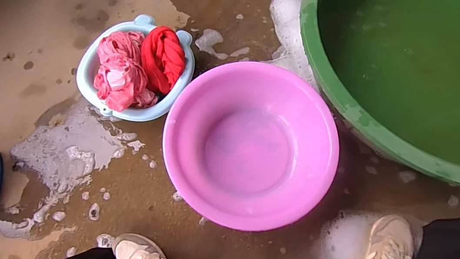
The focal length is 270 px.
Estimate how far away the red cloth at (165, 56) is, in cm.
69.5
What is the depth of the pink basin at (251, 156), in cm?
65.1
